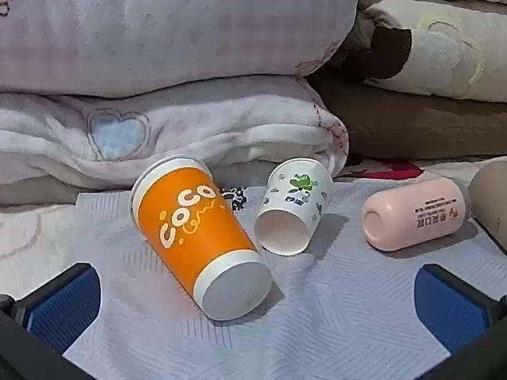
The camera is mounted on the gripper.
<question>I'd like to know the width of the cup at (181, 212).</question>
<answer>6.6 centimetres</answer>
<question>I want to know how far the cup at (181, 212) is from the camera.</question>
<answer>38.2 centimetres</answer>
